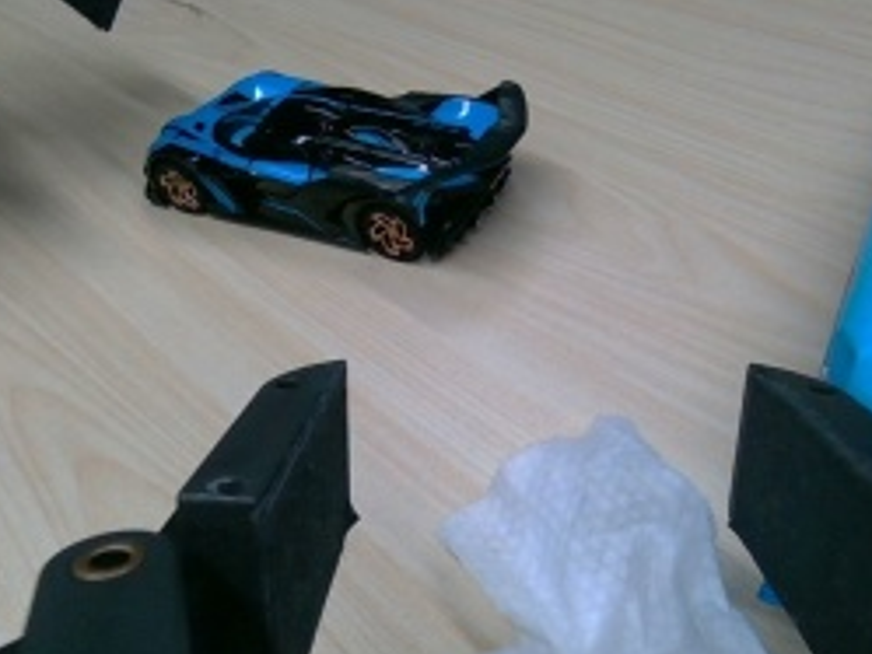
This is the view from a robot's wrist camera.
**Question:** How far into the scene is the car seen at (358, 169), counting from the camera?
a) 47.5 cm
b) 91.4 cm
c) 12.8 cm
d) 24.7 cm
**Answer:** d)

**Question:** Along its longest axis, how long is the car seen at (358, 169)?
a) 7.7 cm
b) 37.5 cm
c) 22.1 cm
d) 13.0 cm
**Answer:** d)

